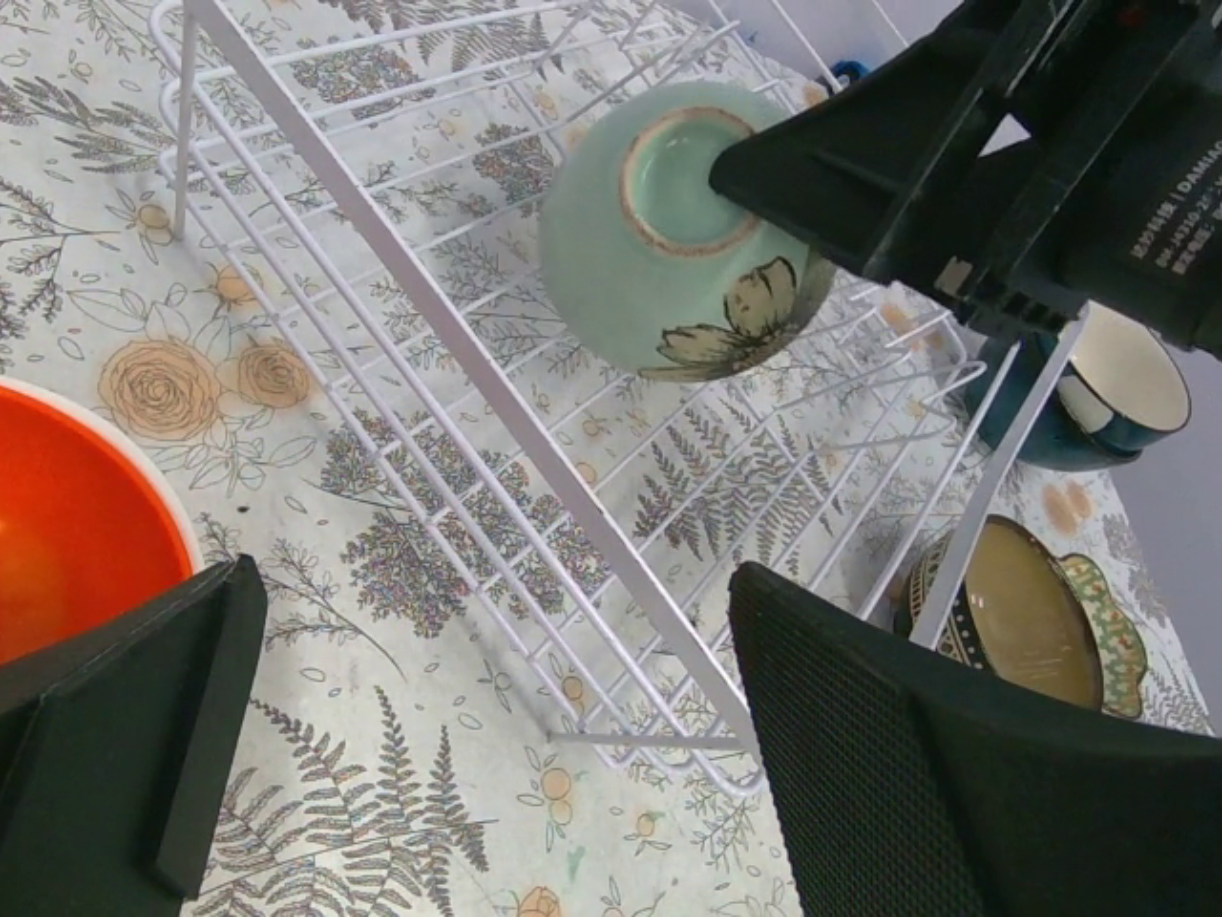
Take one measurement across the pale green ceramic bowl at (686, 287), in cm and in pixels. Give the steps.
Real size ≈ 10.6 cm
Edges: (634, 97), (720, 376)
Size in pixels = √((720 − 634)² + (376 − 97)²) = 292 px
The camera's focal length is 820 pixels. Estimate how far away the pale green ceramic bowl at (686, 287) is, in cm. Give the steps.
Depth = focal length × real size ÷ size in pixels = 820 × 10.6 ÷ 292 = 29.8 cm
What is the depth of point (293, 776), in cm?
25.5
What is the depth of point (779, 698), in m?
0.120
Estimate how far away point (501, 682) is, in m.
0.305
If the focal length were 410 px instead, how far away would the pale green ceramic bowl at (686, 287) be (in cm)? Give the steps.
Depth = focal length × real size ÷ size in pixels = 410 × 10.6 ÷ 292 = 14.9 cm
